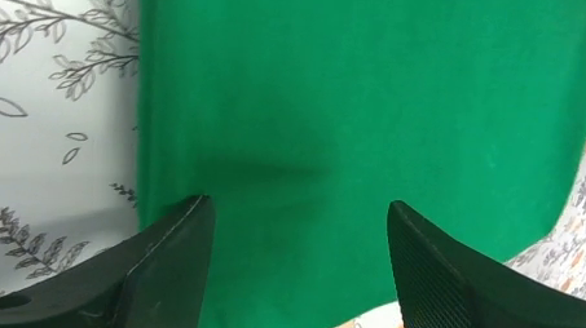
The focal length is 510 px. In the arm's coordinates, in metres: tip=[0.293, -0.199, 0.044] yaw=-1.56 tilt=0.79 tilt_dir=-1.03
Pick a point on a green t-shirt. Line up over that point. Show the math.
Green t-shirt: at (362, 27)
Spot straight below the gripper: (263, 186)
Offset right in the image ≈ 0.042 m
Offset up in the image ≈ 0.043 m
Image right, in the arm's axes = (cos(yaw), sin(yaw)) = (cos(-1.56), sin(-1.56)) = (0.011, -1.000)
Image up, in the arm's axes = (-sin(yaw), cos(yaw)) = (1.000, 0.011)
Move = offset right * image right + offset up * image up = 0.042 * (0.011, -1.000) + 0.043 * (1.000, 0.011) = (0.043, -0.042) m
Goal = tip + move = (0.293, -0.199) + (0.043, -0.042) = (0.336, -0.241) m
Distance to move = sqrt(0.043^2 + (-0.042)^2) = 0.060 m
Already lined up (within 0.02 m)? 0.060 >= 0.02, so no
